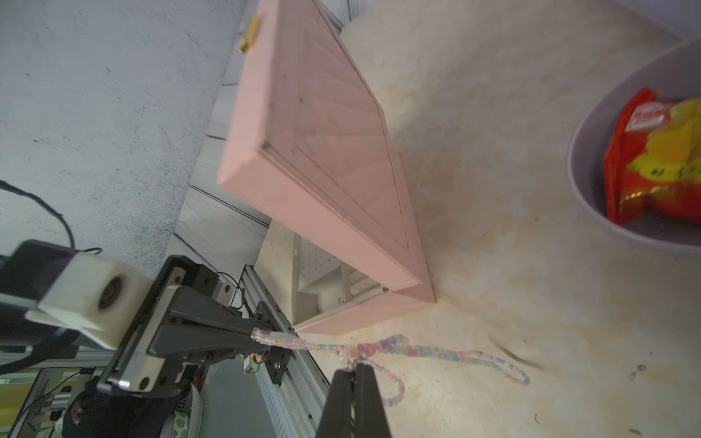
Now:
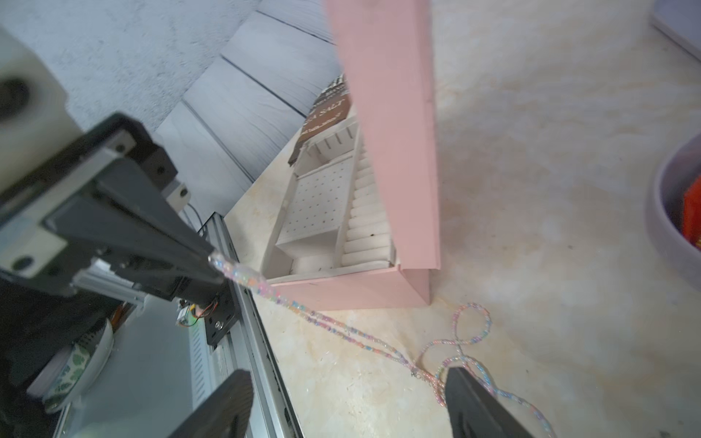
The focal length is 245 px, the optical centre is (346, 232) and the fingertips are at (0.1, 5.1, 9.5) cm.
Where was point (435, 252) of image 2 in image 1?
[411, 276]
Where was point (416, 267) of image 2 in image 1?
[403, 288]
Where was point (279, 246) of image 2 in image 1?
[301, 291]
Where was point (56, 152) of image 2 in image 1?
[142, 302]
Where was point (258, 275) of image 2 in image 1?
[289, 334]
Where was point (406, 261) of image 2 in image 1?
[393, 286]
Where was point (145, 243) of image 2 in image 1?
[212, 340]
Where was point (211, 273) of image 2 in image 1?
[259, 345]
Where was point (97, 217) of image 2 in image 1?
[177, 335]
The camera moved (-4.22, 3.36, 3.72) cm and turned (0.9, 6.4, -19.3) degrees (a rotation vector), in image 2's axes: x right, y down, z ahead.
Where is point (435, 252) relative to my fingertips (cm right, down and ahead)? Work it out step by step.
Same point in image 1: (411, 276)
Lens distortion: small
With the camera's turn undone = (411, 276) rotated by (-0.9, -6.4, 19.3) degrees = (365, 293)
Disparity in x = 365 - 435 = -70 px
Pixels from centre = 365 - 346 = 19 px
Depth = (focal length * move right - pixels from centre * move ahead) / disparity = (245 * (-4.22) - 19 * 3.72) / (-70) = (-1033.9 - 70.68) / (-70) = -1104.58 / (-70) = 15.8 cm
Right of the camera = (x - centre x) * depth / focal length = (435 - 346) * 15.8 / 245 = 5.7 cm
Down from the camera = (y - centre y) * depth / focal length = (252 - 232) * 15.8 / 245 = 1.3 cm
From the fingertips = (right, down, depth) - fingertips = (5.7, 1.3, 15.8) - (0.1, 5.1, 9.5) = (5.6, -3.8, 6.3) cm
If I closed now, would that point be between the fingertips? no
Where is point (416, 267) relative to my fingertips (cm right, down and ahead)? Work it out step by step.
Same point in image 1: (403, 288)
Lens distortion: small
With the camera's turn undone = (403, 288) rotated by (-0.9, -6.4, 19.3) degrees = (354, 302)
Disparity in x = 354 - 416 = -62 px
Pixels from centre = 354 - 346 = 8 px
Depth = (focal length * move right - pixels from centre * move ahead) / disparity = (245 * (-4.22) - 8 * 3.72) / (-62) = (-1033.9 - 29.76) / (-62) = -1063.66 / (-62) = 17.2 cm
Right of the camera ≈ 4.8 cm
Down from the camera ≈ 2.3 cm
From the fingertips = (right, down, depth) - fingertips = (4.8, 2.3, 17.2) - (0.1, 5.1, 9.5) = (4.7, -2.8, 7.7) cm
If I closed now, would that point be between the fingertips? no
